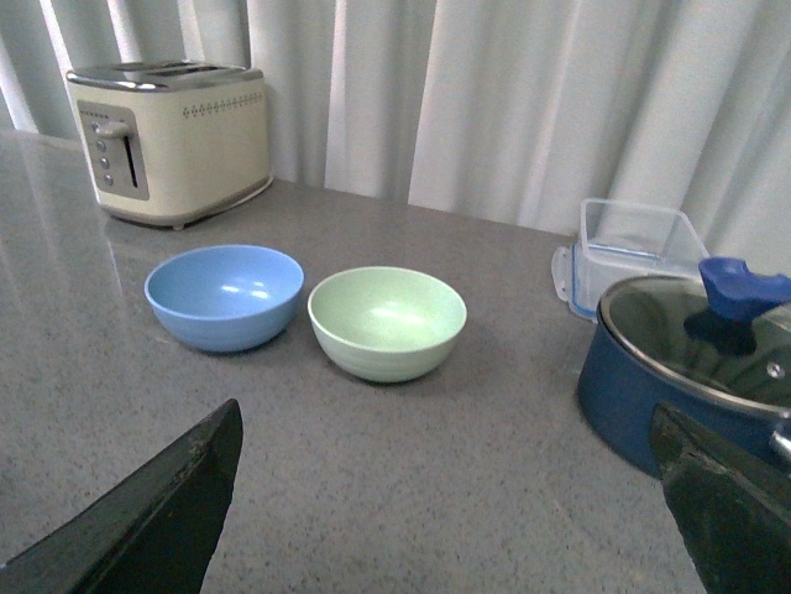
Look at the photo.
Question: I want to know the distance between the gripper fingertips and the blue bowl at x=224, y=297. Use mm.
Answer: 420

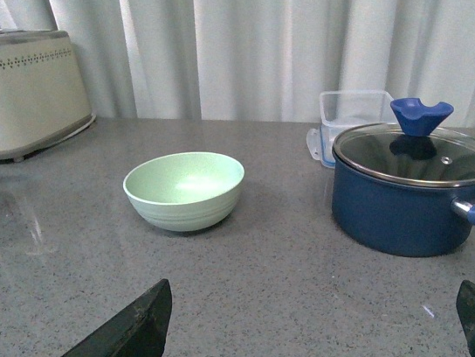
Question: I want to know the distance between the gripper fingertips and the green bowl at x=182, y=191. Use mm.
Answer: 380

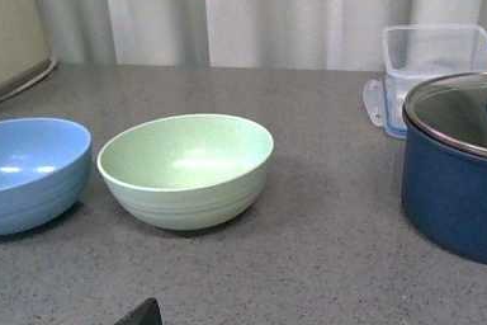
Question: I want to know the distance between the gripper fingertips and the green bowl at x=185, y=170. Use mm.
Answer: 374

